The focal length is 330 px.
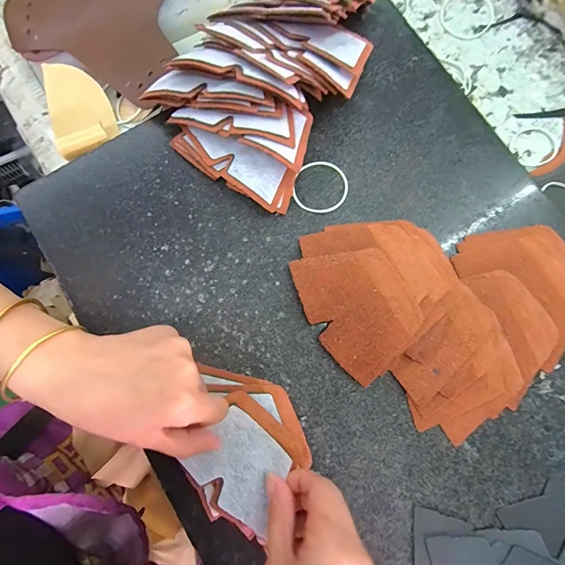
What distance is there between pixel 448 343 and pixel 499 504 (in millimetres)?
125

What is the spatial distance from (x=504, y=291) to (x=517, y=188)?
0.095 m

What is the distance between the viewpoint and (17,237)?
2.246 feet

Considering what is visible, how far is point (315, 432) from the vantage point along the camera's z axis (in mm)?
261

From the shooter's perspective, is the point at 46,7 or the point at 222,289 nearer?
the point at 222,289

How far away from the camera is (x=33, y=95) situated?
345 mm

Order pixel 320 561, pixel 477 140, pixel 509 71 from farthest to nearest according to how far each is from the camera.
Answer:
pixel 509 71 → pixel 477 140 → pixel 320 561

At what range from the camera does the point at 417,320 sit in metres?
0.245

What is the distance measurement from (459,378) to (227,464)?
0.611 feet

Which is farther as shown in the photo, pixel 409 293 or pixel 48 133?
pixel 48 133

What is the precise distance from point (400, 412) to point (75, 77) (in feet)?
1.352

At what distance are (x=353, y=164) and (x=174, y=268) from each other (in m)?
0.181

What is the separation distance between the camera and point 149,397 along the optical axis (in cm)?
19.8

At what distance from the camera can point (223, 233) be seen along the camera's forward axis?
291 mm

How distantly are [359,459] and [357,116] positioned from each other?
292 mm

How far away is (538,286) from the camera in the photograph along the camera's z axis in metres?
0.263

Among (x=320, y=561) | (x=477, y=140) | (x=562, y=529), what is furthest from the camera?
(x=477, y=140)

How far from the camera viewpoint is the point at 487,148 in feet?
0.967

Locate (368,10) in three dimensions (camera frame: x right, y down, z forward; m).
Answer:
(0.083, -0.259, 0.322)

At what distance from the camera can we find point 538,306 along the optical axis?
257 millimetres

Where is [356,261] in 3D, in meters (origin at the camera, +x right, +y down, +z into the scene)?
(0.058, -0.016, 0.260)

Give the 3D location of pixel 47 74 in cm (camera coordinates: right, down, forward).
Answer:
(-21.6, -19.1, 31.4)

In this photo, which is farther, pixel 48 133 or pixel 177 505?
pixel 48 133
